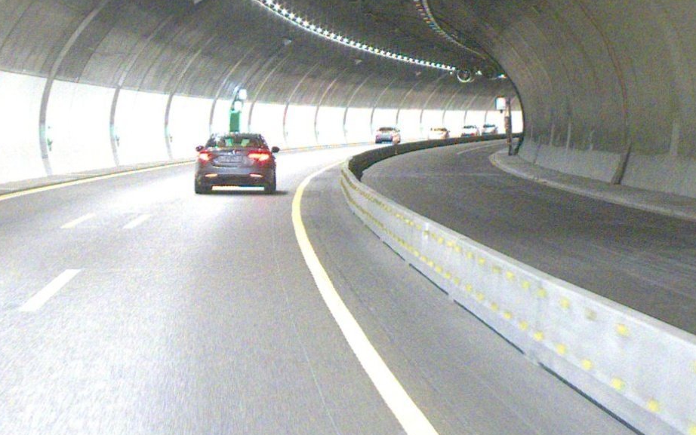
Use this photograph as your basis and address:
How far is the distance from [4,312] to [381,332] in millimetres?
3283

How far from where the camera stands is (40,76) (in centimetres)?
7223

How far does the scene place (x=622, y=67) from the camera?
75.0m

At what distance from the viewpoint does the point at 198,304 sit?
848 inches

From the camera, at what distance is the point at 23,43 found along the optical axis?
218ft

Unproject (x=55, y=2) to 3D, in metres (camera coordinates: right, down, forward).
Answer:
(-7.63, -5.58, 67.16)

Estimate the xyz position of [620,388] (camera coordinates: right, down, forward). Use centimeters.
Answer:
(148, 93, 1421)

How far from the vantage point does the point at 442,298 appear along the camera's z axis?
74.6 ft

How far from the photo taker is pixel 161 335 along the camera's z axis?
18.4 meters

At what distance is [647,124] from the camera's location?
7000 cm

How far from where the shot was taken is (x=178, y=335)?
1850cm

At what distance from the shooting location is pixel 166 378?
1532 centimetres

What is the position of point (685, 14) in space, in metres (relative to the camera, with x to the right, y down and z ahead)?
(7.44, -4.45, 57.46)
